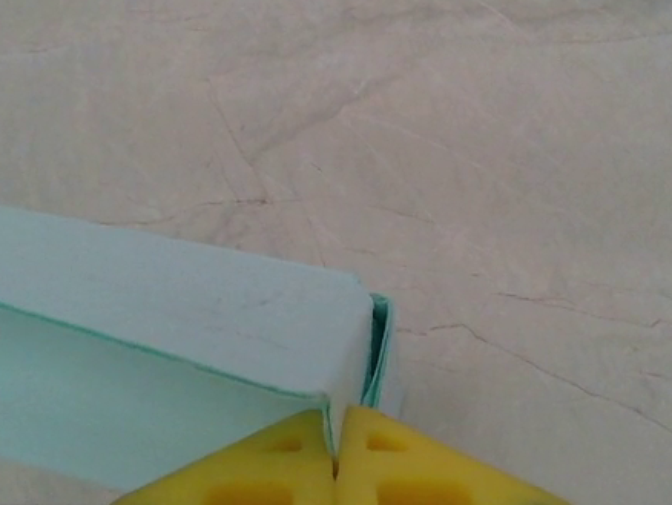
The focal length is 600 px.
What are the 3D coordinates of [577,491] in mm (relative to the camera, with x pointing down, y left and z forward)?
(72, -73, 186)

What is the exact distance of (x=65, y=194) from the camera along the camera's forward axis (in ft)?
0.77

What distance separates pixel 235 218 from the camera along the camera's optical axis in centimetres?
22.2

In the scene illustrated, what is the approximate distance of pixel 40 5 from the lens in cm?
25.9

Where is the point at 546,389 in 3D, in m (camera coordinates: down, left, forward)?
(0.043, -0.067, 0.194)

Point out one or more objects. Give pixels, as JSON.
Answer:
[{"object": "box", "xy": [103, 293]}]

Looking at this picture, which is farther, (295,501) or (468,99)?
(468,99)

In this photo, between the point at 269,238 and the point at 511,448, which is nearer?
the point at 511,448

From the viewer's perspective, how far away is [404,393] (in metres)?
0.20

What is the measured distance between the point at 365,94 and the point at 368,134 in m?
0.02

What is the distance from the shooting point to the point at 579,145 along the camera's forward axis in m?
0.21

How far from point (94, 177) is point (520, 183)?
0.531ft

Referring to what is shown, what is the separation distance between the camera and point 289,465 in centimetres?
7.5

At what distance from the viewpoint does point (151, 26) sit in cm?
24.7

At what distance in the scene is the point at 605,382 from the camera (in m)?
0.19

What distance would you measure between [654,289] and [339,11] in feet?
0.50

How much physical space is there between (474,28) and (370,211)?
82 mm

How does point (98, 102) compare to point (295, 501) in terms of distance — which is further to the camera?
point (98, 102)
